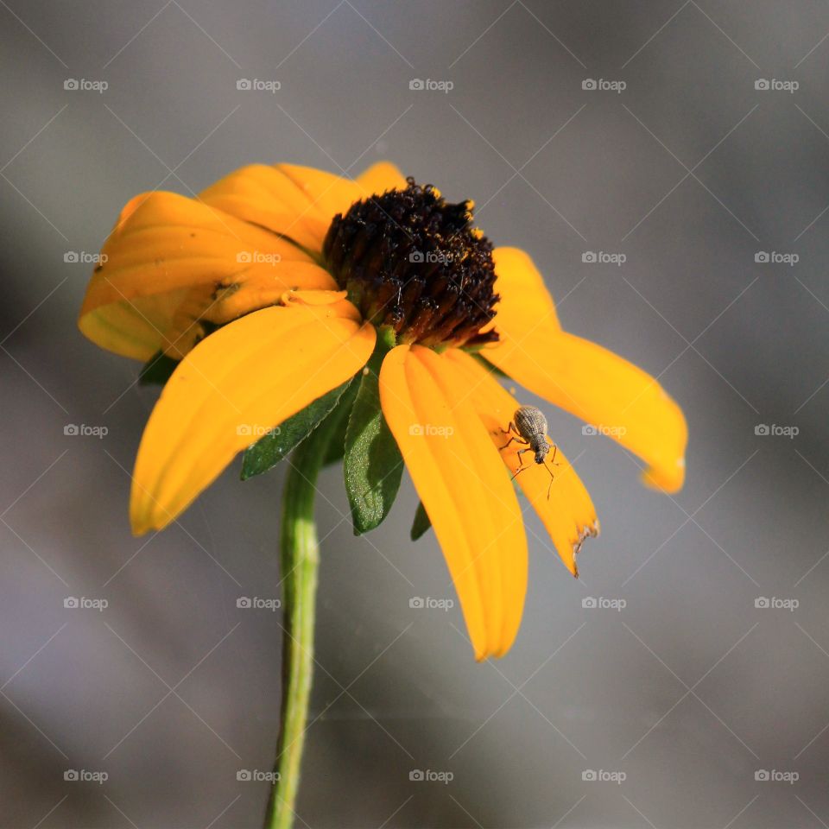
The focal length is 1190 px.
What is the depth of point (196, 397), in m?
0.081
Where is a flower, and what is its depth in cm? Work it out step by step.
Position in the image: (329, 322)
Endpoints: (104, 244), (674, 490)
Size in pixels = sqrt((674 - 104)**2 + (490 - 244)**2) = 621 px
Actual size ~ 4.9 cm
Distance = focal length * actual size / size in pixels = 1190 * 4.9 / 621 = 9.4 cm
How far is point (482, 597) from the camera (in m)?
0.083
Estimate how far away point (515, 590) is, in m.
0.086
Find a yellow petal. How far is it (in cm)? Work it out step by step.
Position in the image: (460, 490)
Endpoints: (406, 345), (512, 641)
Size in pixels = sqrt((512 - 406)**2 + (641 - 345)**2) = 314 px
Actual size ~ 2.3 cm
Distance = focal length * actual size / size in pixels = 1190 * 2.3 / 314 = 8.7 cm
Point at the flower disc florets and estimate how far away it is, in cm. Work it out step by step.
Position in the image: (416, 266)
Endpoints: (347, 212), (497, 337)
Size in pixels = sqrt((497 - 347)**2 + (337 - 212)**2) = 195 px
Actual size ~ 1.6 cm
Distance = focal length * actual size / size in pixels = 1190 * 1.6 / 195 = 9.8 cm
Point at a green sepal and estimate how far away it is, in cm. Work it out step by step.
Position in the image: (370, 451)
Endpoints: (365, 532), (381, 332)
Size in pixels = sqrt((381 - 365)**2 + (532 - 332)**2) = 201 px
Actual size ~ 1.5 cm
Distance = focal length * actual size / size in pixels = 1190 * 1.5 / 201 = 8.9 cm
